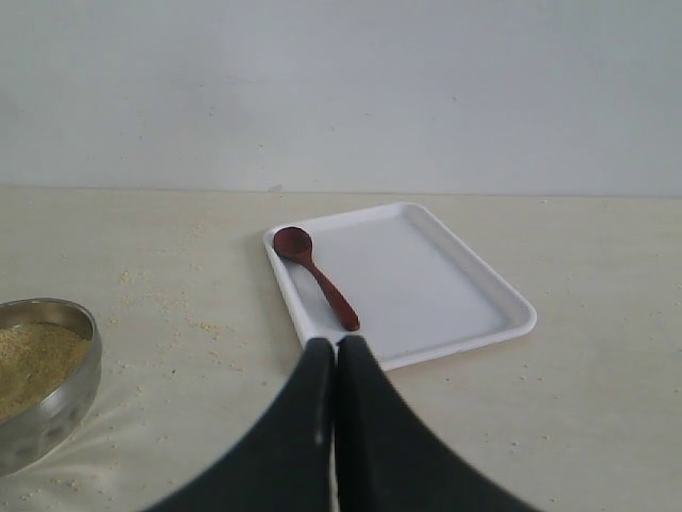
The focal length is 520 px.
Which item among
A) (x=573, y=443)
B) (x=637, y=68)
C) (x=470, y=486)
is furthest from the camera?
(x=637, y=68)

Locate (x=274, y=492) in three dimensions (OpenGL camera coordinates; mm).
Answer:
(-8, -30, -62)

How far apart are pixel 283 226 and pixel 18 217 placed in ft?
1.193

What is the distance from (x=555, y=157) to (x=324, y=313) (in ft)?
1.184

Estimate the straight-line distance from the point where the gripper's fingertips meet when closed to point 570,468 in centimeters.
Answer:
27.5

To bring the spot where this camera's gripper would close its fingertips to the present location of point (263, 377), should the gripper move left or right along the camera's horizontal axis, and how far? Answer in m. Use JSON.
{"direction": "left", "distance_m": 0.058}

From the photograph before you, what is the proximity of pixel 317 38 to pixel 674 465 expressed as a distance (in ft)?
1.702

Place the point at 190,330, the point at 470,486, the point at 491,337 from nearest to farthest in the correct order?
the point at 470,486
the point at 491,337
the point at 190,330

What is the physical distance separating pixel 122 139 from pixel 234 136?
0.528 ft

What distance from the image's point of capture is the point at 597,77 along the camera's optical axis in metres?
0.583

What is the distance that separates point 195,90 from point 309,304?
34.2 cm

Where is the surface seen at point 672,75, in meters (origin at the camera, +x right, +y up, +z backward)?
(0.359, 0.171, -0.570)

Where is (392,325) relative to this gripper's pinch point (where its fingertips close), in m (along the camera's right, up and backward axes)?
(0.047, -0.048, -0.333)

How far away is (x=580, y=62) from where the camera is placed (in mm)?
577

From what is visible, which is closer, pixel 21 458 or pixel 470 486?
pixel 470 486

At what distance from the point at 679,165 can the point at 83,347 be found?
25.63 inches

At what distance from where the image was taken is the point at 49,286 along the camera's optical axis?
0.540 metres

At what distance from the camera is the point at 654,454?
33.1 centimetres

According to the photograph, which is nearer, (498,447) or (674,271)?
(498,447)

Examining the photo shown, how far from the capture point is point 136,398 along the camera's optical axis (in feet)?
1.301

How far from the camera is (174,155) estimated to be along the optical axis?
720 millimetres

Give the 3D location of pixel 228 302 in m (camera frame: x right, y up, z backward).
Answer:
(-0.105, -0.065, -0.499)

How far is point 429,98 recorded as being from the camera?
0.625 meters

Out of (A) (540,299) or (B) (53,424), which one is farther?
(A) (540,299)

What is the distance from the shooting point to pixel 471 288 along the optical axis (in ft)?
1.626

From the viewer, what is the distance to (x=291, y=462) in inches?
2.75

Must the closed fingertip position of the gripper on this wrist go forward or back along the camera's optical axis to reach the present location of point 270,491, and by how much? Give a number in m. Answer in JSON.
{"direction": "back", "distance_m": 0.058}
